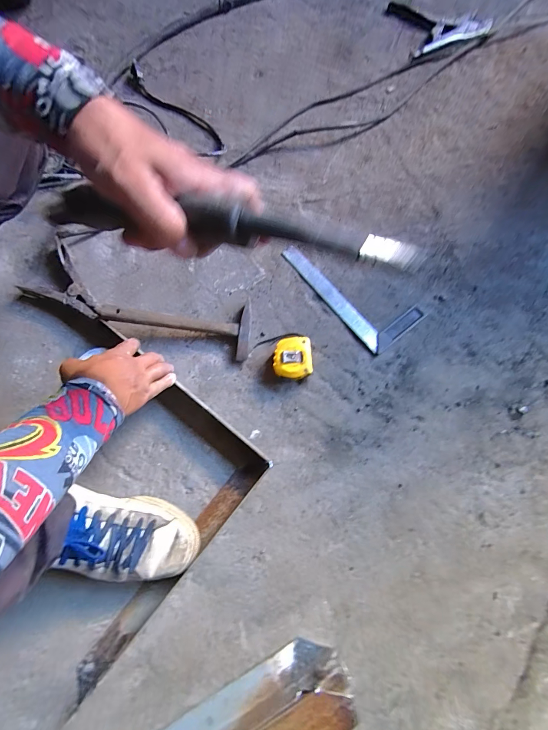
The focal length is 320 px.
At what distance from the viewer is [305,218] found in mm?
613

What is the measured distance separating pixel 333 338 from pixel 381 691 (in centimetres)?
49.2

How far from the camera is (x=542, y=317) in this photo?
1.781 feet

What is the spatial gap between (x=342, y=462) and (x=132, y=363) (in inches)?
13.22

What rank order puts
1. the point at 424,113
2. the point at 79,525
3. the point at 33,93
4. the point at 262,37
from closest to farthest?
1. the point at 33,93
2. the point at 79,525
3. the point at 424,113
4. the point at 262,37

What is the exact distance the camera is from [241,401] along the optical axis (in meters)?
0.51

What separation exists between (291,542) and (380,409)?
0.24 meters

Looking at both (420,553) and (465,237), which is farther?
(465,237)

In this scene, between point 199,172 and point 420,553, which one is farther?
point 420,553

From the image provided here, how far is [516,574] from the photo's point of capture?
45.4 centimetres

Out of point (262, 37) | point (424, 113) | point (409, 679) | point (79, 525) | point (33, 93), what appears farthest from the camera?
point (262, 37)

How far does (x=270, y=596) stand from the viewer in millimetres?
452

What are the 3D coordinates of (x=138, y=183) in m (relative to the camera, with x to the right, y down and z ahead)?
(-0.085, -0.114, 0.201)

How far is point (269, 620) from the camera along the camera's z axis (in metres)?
0.44

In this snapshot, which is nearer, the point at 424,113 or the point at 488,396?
the point at 488,396

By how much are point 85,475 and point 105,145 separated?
17.78 inches

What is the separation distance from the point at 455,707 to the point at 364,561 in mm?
204

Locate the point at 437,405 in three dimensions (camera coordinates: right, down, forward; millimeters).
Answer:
(259, 64, 508)

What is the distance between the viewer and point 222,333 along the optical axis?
51.9cm

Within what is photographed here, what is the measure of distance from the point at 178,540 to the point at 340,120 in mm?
804

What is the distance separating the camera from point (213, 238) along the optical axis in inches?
9.13

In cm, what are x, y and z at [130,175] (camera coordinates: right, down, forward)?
(-8.9, -11.8, 19.9)

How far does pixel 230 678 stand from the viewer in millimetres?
428
